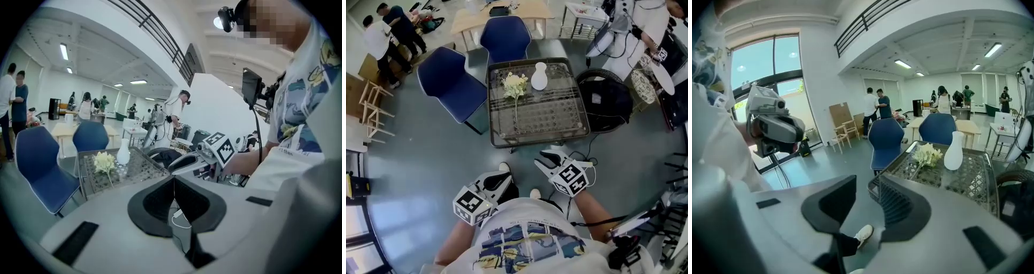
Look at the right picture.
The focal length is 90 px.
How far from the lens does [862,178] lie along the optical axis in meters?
1.421

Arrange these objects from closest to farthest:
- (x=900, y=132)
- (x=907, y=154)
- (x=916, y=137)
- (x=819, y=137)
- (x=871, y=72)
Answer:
1. (x=907, y=154)
2. (x=900, y=132)
3. (x=916, y=137)
4. (x=819, y=137)
5. (x=871, y=72)

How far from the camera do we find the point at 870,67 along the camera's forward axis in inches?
134.28

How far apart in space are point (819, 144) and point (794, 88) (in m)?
2.209

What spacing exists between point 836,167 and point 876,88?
162.06 inches

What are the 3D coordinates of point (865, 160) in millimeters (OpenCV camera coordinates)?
(35, 497, 1845)

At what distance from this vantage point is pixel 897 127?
106.5cm

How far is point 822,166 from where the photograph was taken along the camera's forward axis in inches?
77.42

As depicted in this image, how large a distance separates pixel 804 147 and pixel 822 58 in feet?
10.281

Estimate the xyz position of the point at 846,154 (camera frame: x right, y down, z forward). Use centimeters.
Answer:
(-42.8, 44.3, 227.7)

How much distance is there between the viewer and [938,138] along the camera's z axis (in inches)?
31.91

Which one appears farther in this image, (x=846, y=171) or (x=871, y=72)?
(x=871, y=72)

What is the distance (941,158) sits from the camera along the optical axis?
0.466 meters

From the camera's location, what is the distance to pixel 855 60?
6.883 ft

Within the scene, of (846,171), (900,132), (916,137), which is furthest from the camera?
(916,137)

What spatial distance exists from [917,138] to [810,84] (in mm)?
3709

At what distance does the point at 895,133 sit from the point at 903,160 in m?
0.556

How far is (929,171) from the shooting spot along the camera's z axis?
420 millimetres

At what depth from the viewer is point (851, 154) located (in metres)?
2.220

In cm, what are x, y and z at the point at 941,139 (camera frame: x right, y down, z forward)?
(85.9, 3.2, 78.1)

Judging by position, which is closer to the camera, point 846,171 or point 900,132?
point 900,132

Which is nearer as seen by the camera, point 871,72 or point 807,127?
point 807,127

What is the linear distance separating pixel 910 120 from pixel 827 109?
13.250ft
